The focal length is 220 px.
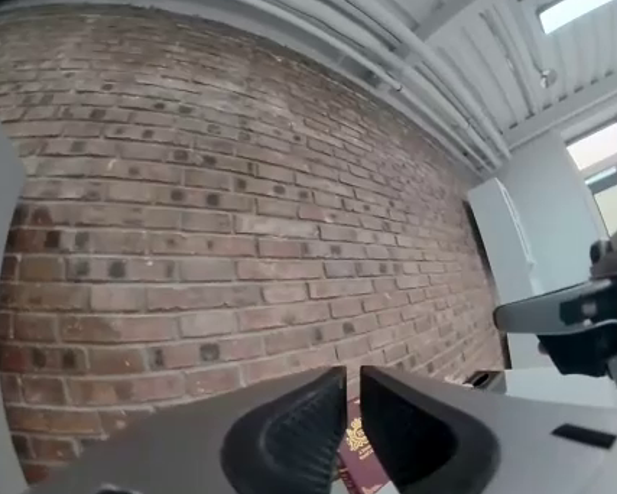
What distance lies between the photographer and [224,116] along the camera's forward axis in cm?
63.8

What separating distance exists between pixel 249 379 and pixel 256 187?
0.488 meters

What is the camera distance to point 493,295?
123.3 centimetres

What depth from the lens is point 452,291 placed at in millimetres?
938

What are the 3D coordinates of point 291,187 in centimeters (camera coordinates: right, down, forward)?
(-5.6, -18.5, 67.0)

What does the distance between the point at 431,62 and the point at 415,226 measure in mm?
1272

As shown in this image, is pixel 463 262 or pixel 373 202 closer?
pixel 373 202

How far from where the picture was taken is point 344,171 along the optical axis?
82.2 centimetres

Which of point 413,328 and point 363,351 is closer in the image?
point 363,351

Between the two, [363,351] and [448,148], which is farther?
[448,148]

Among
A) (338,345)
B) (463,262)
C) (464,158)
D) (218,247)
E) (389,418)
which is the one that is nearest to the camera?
(389,418)

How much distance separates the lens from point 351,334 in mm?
590

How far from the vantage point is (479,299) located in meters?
1.076

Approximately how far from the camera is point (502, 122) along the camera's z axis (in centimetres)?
171.6

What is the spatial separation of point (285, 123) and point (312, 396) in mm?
857

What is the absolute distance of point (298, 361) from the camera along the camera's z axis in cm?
49.5

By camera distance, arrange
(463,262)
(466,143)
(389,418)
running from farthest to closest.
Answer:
(466,143), (463,262), (389,418)

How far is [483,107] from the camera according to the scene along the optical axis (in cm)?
158.5

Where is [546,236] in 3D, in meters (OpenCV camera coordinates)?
(2.302, -0.139, 1.369)

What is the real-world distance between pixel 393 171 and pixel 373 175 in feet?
0.642

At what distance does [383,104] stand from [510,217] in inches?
46.56

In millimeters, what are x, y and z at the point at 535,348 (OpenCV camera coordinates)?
(1427, 661, 851)

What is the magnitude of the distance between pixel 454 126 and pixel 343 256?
187.8cm
